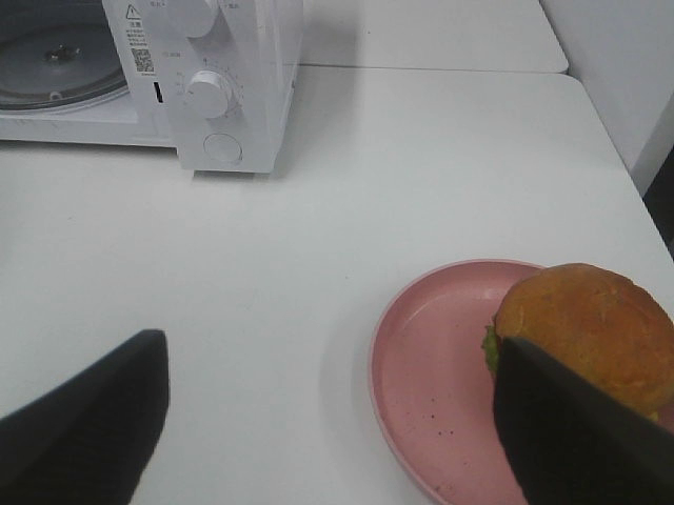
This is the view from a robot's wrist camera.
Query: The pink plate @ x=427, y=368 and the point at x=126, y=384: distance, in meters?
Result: 0.313
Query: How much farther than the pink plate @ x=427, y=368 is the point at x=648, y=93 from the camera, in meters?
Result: 0.142
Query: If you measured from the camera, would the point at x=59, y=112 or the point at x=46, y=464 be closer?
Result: point at x=46, y=464
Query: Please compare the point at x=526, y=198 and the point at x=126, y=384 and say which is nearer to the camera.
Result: point at x=126, y=384
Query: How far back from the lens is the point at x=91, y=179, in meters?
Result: 0.537
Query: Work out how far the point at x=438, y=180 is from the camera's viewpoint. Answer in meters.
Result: 0.540
